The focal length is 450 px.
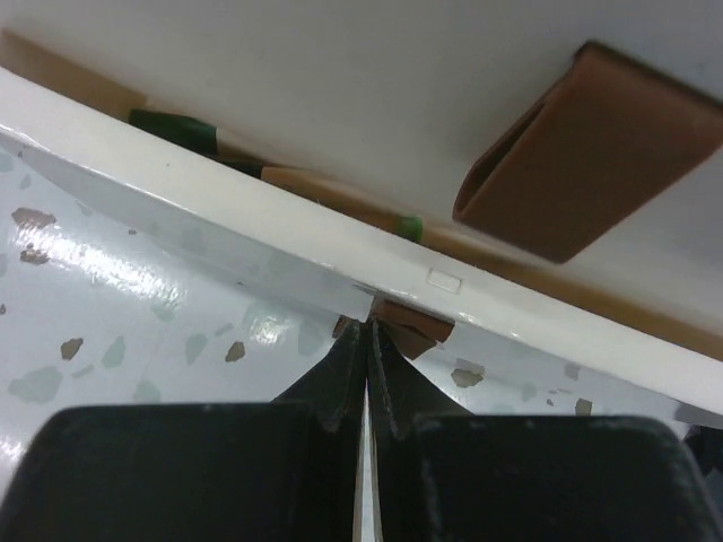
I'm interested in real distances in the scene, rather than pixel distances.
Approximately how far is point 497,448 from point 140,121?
0.11m

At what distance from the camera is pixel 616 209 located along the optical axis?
0.203 ft

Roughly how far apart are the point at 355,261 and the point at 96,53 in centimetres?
6.9

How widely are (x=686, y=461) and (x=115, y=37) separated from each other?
0.350 ft

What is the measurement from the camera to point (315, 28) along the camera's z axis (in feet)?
0.21

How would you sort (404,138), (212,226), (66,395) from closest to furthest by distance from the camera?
1. (404,138)
2. (212,226)
3. (66,395)

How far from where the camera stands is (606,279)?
4.15 inches

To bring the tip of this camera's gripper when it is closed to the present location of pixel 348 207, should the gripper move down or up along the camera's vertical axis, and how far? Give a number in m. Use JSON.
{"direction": "up", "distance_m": 0.035}

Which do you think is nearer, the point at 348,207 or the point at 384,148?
the point at 384,148

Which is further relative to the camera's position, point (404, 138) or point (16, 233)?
point (16, 233)

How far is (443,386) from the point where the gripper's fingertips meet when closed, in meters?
0.12

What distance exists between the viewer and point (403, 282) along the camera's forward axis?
0.333 feet

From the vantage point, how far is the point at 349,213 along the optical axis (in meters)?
0.11

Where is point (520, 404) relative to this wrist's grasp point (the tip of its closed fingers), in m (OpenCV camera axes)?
(0.091, 0.058, 0.114)

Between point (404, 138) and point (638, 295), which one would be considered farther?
point (638, 295)

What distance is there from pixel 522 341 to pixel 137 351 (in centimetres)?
20.5

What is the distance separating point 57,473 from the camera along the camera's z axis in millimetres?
31

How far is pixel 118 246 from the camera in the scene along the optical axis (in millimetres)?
239

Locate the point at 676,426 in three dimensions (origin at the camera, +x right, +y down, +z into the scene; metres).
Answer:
(0.193, 0.094, 0.278)

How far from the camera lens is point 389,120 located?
0.08m

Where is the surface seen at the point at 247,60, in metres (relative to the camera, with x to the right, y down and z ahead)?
(-0.021, -0.037, 0.076)

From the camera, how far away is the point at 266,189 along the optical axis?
10.0cm

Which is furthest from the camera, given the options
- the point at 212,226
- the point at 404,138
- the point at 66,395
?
the point at 66,395

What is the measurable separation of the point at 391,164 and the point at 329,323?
17.3 cm

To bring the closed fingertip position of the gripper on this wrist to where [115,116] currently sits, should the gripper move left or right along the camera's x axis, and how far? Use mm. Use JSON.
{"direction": "left", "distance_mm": 60}

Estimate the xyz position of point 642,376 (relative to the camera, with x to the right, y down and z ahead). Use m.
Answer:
(0.067, 0.024, 0.108)

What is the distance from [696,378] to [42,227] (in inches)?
11.39
